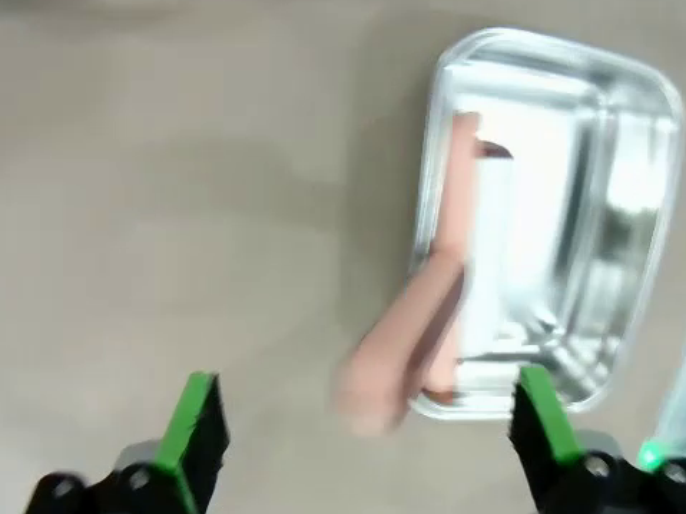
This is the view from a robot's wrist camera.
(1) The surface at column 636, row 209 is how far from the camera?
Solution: ~24.4 cm
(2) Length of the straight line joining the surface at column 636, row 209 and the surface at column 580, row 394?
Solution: ~10.6 cm
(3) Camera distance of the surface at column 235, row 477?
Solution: ~32.5 cm
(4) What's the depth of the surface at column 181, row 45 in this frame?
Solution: ~23.0 cm
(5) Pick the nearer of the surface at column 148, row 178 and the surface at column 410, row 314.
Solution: The surface at column 410, row 314
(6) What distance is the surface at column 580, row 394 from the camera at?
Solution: ~26.3 cm
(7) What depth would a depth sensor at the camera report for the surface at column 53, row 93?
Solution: ~23.0 cm
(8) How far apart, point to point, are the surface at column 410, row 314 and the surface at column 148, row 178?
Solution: ~16.2 cm
